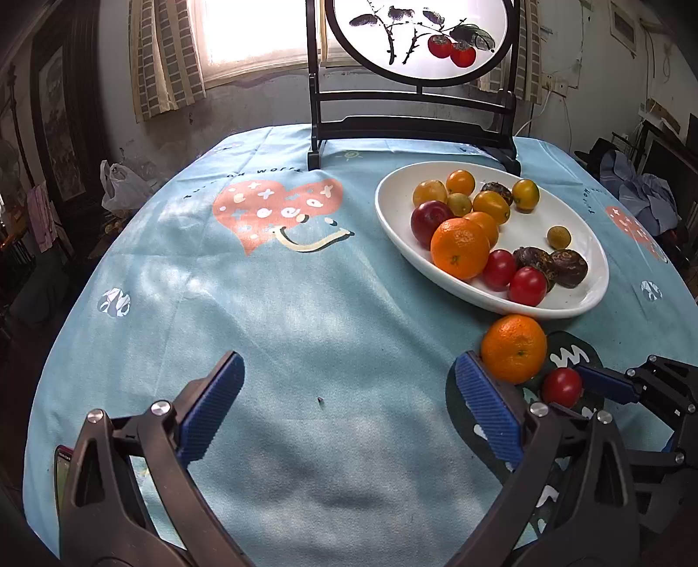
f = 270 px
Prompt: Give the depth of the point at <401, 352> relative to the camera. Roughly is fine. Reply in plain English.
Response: The picture puts the point at <401, 352> at a depth of 7 in.

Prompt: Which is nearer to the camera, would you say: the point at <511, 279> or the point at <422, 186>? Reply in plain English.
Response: Between the point at <511, 279> and the point at <422, 186>, the lens is nearest to the point at <511, 279>.

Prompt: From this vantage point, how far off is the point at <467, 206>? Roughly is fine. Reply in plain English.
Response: The distance from the camera to the point at <467, 206> is 10 in.

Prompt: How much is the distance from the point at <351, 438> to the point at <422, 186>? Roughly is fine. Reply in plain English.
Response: The distance of the point at <351, 438> from the point at <422, 186> is about 9 in.

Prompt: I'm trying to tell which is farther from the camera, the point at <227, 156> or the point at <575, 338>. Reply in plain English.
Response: Checking the point at <227, 156> against the point at <575, 338>, the farther from the camera turns out to be the point at <227, 156>.

